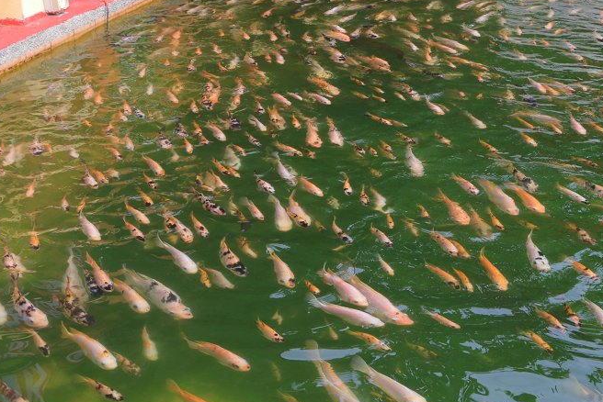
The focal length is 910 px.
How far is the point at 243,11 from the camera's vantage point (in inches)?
389

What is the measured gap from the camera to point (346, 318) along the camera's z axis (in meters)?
4.57

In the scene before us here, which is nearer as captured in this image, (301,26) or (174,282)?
(174,282)

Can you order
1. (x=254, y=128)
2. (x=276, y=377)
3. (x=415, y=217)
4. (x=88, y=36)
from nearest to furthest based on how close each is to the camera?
(x=276, y=377), (x=415, y=217), (x=254, y=128), (x=88, y=36)

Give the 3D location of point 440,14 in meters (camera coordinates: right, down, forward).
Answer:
(1.53, -2.05, 9.94)

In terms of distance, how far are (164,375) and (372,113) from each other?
11.7 feet

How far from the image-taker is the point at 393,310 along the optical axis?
15.0 ft

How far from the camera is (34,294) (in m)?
4.67

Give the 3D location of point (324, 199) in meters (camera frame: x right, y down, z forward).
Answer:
(0.14, -0.01, 5.75)

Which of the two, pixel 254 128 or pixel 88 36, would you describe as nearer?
pixel 254 128

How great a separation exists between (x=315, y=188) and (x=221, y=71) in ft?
8.16

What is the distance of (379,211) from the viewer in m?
5.63

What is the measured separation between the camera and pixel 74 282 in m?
4.76

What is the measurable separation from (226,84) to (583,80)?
10.1 ft

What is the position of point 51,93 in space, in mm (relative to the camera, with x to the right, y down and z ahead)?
(-2022, -873, 7365)

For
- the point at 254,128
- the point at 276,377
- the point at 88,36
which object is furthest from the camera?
the point at 88,36

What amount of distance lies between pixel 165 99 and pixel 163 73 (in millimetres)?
652

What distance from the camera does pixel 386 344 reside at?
437cm

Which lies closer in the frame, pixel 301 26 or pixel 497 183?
pixel 497 183

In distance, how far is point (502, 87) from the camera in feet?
25.3

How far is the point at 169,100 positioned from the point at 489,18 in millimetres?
4148

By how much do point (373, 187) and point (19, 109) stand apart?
9.54ft

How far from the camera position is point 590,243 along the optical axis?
5.27 m
